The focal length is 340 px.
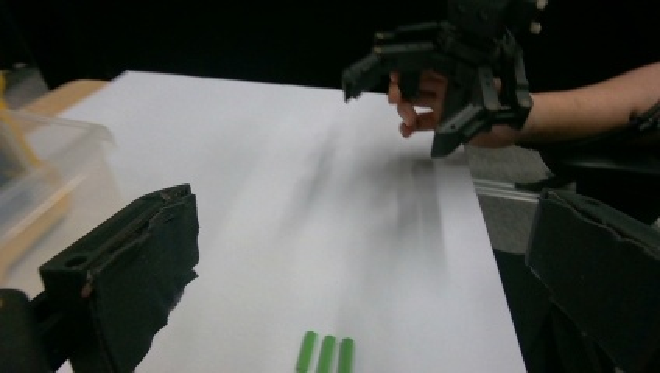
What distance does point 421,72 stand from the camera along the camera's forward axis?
0.951ft

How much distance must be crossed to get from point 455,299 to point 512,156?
147.7 centimetres

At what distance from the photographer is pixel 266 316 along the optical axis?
8.95 inches

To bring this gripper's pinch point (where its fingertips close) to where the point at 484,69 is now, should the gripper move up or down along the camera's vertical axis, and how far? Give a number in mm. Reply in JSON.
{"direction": "up", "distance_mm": 94}

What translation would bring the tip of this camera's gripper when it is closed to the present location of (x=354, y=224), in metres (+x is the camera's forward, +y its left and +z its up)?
(0.184, -0.012, -0.026)

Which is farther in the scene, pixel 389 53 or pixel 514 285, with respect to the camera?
pixel 514 285

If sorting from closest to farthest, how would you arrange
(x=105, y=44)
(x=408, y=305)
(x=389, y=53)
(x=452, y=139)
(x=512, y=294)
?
(x=452, y=139), (x=408, y=305), (x=389, y=53), (x=512, y=294), (x=105, y=44)

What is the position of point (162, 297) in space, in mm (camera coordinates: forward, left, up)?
(74, 37, -25)

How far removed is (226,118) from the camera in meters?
0.429

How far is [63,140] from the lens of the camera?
0.218m

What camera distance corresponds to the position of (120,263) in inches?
2.40

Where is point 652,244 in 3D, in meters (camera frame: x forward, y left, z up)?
(0.062, -0.059, -0.011)

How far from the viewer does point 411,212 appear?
1.024 ft

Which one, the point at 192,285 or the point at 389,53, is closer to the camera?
the point at 192,285

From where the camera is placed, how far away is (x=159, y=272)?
7.3 centimetres

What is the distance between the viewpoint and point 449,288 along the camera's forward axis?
25.0 cm

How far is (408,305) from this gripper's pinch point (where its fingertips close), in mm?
154

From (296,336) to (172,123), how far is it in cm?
31.4

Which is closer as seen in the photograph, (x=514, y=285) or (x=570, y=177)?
(x=514, y=285)

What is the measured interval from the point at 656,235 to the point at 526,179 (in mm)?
1511

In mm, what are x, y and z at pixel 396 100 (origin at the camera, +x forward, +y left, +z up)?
(307, -60, 79)

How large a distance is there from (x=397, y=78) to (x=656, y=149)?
0.291m

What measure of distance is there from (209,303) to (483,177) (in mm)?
1351

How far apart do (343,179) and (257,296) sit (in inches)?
5.94

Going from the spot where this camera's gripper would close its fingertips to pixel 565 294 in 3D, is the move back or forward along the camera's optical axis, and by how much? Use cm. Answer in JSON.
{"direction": "back", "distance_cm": 3.6}

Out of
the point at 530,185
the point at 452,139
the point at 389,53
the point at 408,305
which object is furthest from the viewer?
the point at 530,185

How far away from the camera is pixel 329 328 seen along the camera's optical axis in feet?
0.730
